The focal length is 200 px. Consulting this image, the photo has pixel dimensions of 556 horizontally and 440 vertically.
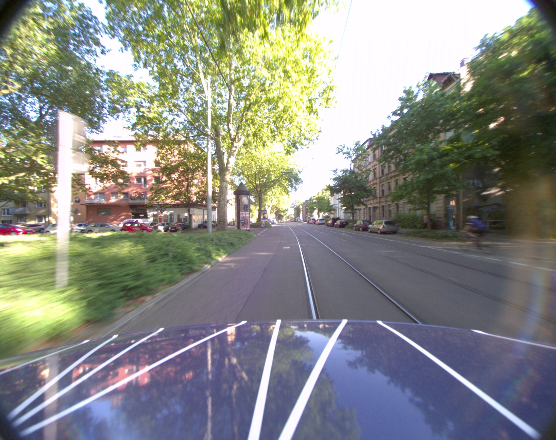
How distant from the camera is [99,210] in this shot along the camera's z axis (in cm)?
3527

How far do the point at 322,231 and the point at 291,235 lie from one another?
6.26 m

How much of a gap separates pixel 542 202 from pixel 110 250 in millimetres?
22027

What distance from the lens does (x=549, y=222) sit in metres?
12.1

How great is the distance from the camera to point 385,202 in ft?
104

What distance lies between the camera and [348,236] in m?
18.1

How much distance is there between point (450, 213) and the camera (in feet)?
65.3

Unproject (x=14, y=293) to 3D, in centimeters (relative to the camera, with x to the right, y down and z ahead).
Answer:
(-355, 95, 262)

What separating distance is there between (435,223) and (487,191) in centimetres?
478

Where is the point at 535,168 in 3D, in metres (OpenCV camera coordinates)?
(15.80, -3.26, 12.01)

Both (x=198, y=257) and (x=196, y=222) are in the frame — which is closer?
(x=198, y=257)

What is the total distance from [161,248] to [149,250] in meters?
0.33

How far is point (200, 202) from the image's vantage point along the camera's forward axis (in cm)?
3122

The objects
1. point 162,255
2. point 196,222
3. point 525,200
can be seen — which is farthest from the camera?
point 196,222

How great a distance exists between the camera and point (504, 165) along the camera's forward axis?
13.9 m

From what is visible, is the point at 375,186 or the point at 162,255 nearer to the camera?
the point at 162,255

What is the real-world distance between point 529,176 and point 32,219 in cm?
6428

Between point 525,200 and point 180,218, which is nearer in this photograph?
point 525,200

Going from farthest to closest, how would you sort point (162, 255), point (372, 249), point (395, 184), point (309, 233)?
point (395, 184), point (309, 233), point (372, 249), point (162, 255)

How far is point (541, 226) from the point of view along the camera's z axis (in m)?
12.5

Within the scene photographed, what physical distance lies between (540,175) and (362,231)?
579 inches

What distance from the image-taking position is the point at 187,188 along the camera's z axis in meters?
28.5

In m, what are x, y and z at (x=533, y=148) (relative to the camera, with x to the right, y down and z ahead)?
(15.73, -4.53, 12.09)
